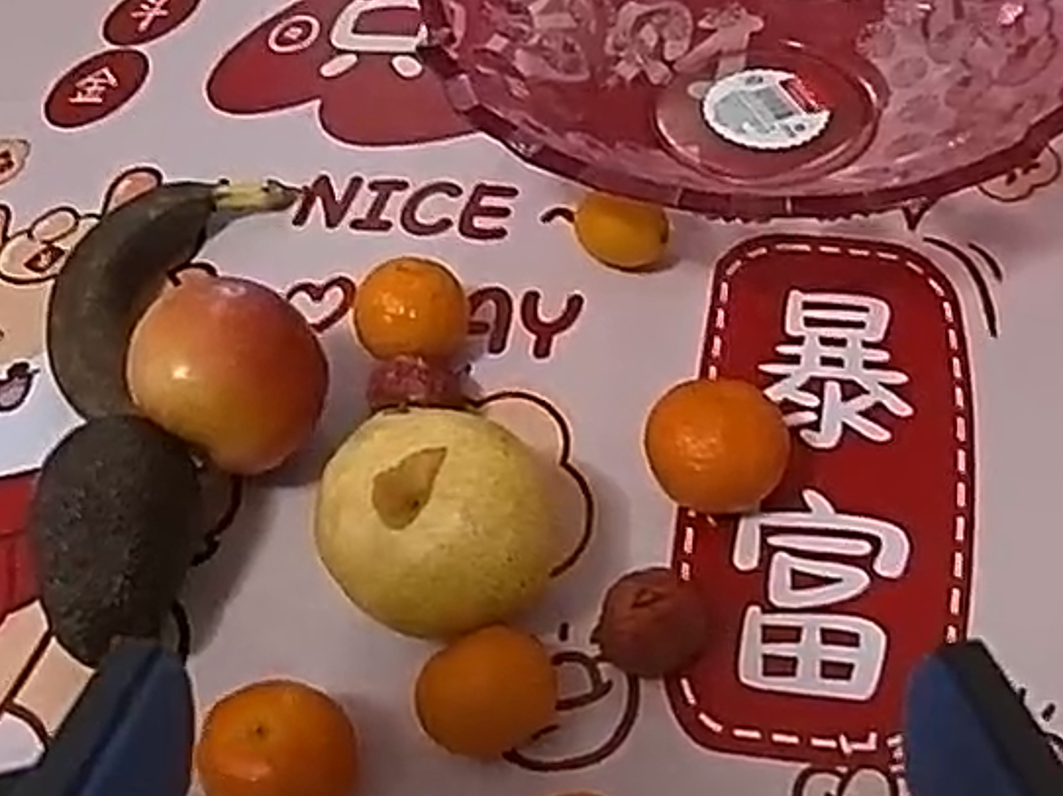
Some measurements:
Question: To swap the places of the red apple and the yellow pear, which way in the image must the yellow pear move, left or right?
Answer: left

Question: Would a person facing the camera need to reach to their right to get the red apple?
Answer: yes

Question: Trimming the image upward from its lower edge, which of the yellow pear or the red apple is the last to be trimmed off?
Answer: the red apple

